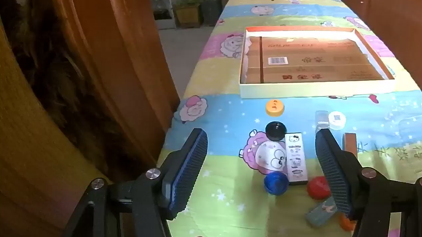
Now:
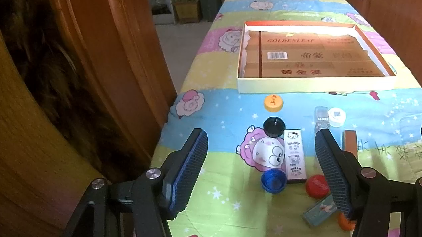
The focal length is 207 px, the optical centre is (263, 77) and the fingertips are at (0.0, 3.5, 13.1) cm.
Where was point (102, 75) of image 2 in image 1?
[108, 81]
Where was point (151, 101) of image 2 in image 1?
[155, 106]
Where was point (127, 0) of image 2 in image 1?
[130, 5]
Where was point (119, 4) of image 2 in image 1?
[122, 10]
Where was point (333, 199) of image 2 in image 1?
[333, 200]
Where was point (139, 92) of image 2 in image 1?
[144, 97]
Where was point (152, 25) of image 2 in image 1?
[155, 30]
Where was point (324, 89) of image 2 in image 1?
[324, 93]
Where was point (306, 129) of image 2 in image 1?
[307, 133]
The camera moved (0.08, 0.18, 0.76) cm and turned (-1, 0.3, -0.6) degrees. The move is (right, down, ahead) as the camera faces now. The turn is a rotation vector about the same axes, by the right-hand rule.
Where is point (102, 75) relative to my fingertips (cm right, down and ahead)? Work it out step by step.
Match in image 1: (108, 81)
Lens distortion: too large to triangulate
Depth ≈ 17.9 cm
Right of the camera ≈ -17.9 cm
Down from the camera ≈ -0.2 cm
From the fingertips = (right, down, depth) − fingertips = (-17.9, -0.2, 17.9) − (0.0, 3.5, 13.1) = (-17.9, -3.7, 4.8) cm
Between the fingers? no
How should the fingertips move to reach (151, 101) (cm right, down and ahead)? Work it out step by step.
Match in image 1: (155, 106)
Lens distortion: too large to triangulate
Depth ≈ 27.8 cm
Right of the camera ≈ -16.9 cm
Down from the camera ≈ 3.6 cm
From the fingertips = (right, down, depth) − fingertips = (-16.9, 3.6, 27.8) − (0.0, 3.5, 13.1) = (-16.9, 0.1, 14.7) cm
Between the fingers? no
